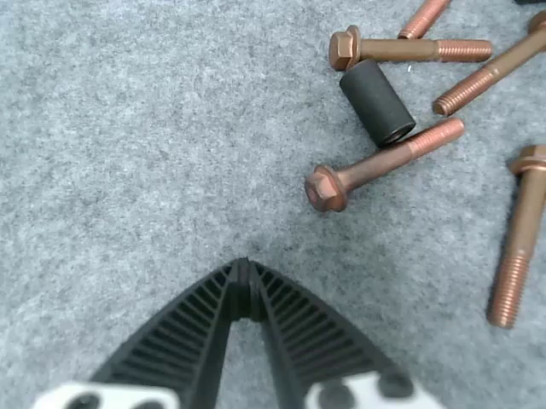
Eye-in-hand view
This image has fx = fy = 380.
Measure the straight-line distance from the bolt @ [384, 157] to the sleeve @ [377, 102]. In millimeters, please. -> 23mm.
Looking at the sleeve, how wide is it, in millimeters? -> 17mm.
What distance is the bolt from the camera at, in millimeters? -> 158mm.
